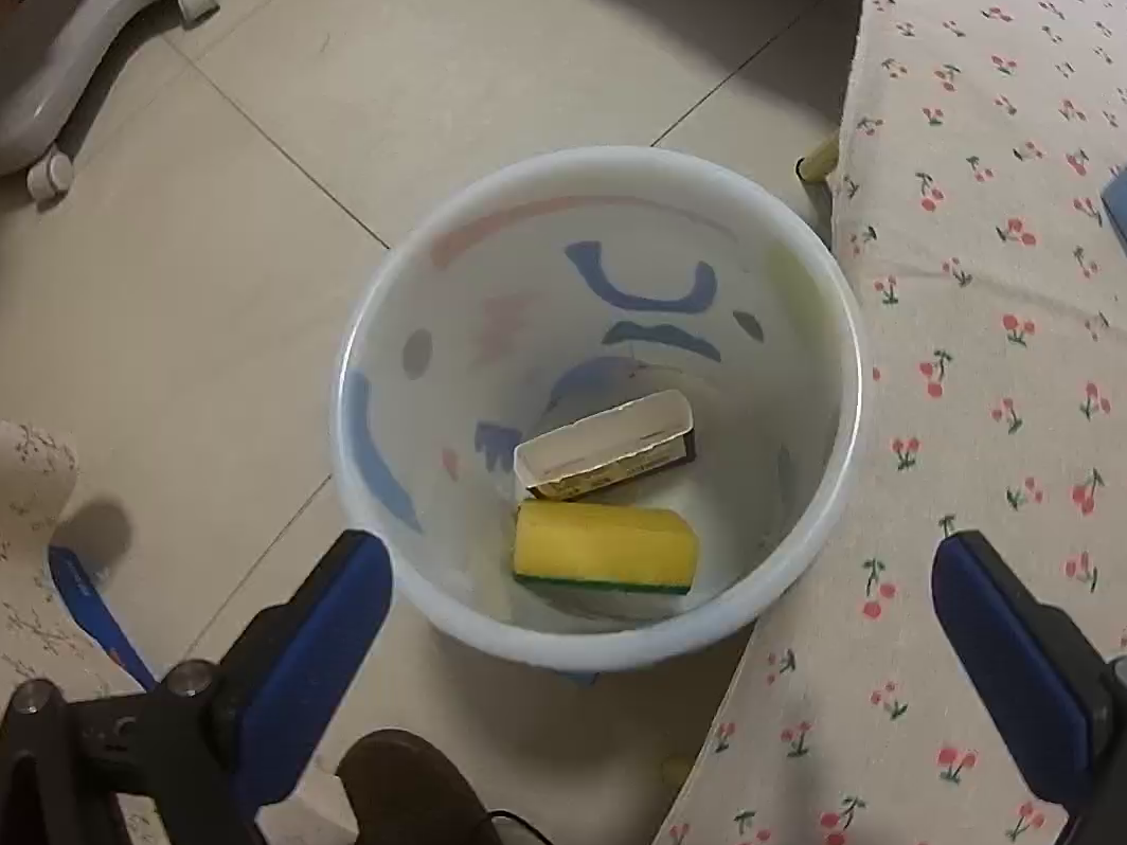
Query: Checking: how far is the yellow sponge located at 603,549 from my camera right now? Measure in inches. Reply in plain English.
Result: Looking through the camera, the yellow sponge located at 603,549 is about 11.8 in away.
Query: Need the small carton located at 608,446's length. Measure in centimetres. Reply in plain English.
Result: Judging from the image, the small carton located at 608,446 is about 9.4 cm long.
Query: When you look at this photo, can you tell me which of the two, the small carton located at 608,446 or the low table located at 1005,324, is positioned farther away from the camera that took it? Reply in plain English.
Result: From the camera's viewpoint, the farther of the small carton located at 608,446 and the low table located at 1005,324 is the small carton.
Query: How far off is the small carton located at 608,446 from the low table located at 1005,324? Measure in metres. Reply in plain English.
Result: Measured in 3D, the distance from the low table located at 1005,324 to the small carton located at 608,446 is 0.193 m.
